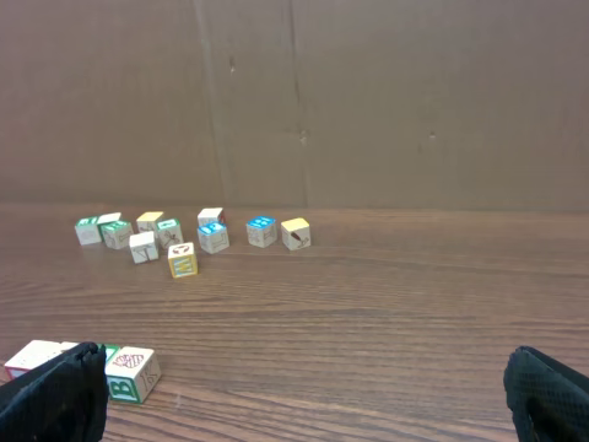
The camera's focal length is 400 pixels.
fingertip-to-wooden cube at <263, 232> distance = 44.3 centimetres.
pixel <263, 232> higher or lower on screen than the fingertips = Higher.
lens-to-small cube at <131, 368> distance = 31.4 centimetres.
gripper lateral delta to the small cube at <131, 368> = 14.7 centimetres left.
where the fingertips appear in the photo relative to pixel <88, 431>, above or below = Above.
